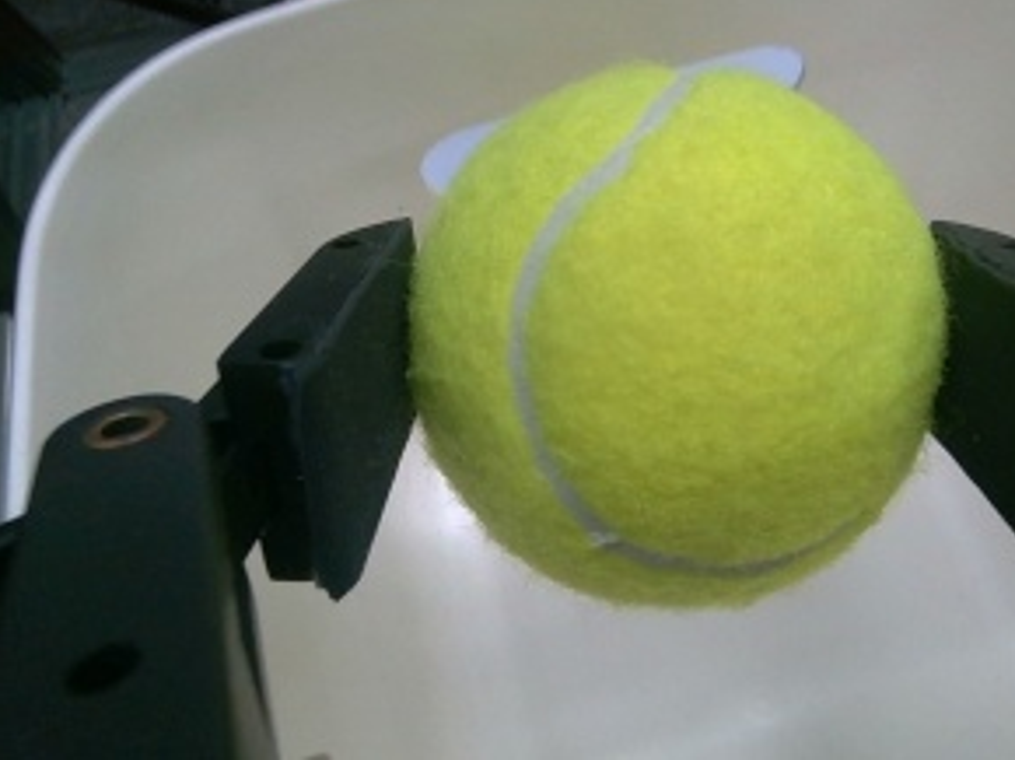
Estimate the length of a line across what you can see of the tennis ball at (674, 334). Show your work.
Physical size ≈ 6.9 cm
Opposite edges: (411, 334), (943, 334)
Size in pixels = 943 - 411 = 532 px
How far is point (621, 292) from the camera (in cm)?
8.5
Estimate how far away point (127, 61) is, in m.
1.155
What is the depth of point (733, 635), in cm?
21.2
